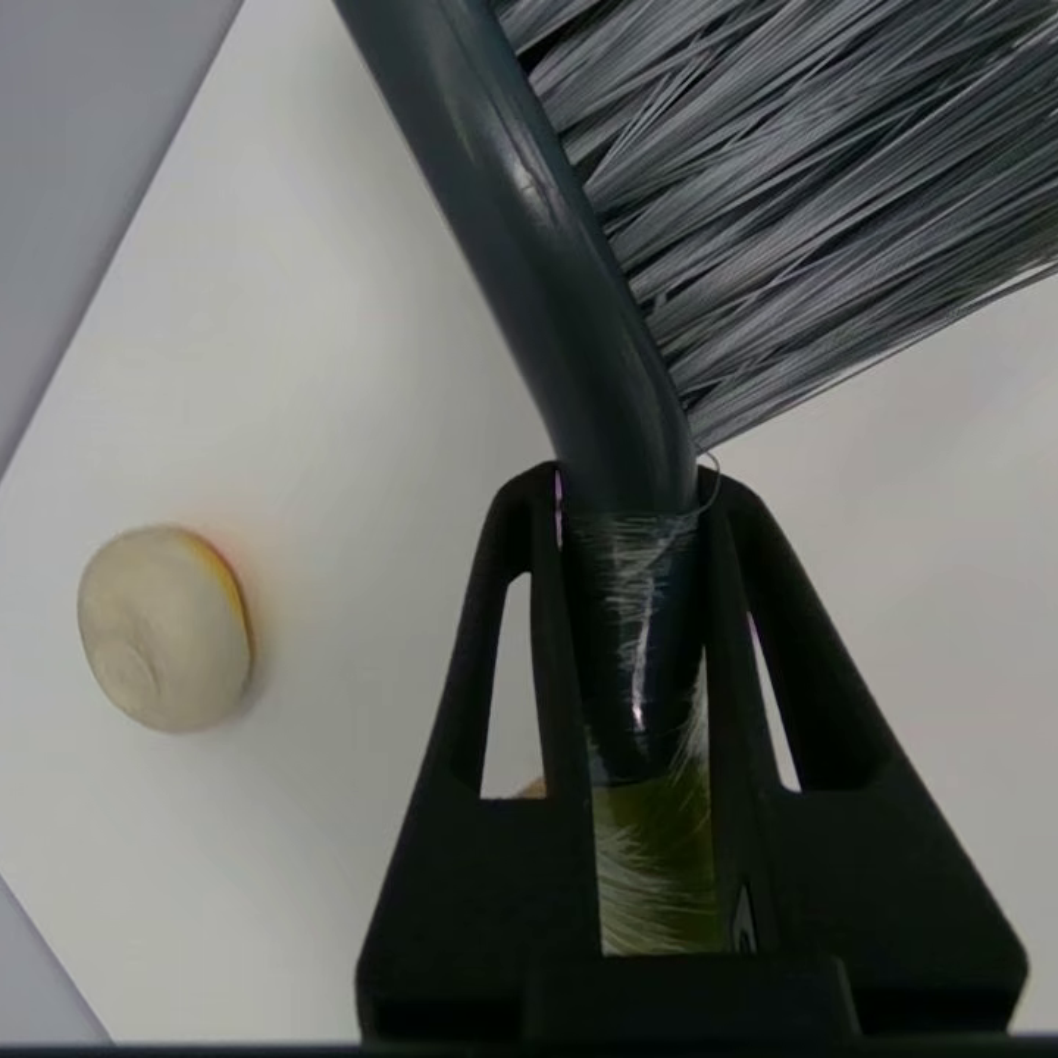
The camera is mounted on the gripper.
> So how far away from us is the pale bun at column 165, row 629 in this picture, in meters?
I'd say 0.298 meters.
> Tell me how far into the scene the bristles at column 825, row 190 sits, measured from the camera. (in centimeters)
10.6 centimeters, roughly.
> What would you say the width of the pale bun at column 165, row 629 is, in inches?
roughly 2.2 inches
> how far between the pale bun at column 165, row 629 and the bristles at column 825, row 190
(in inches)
Approximately 10.0 inches.
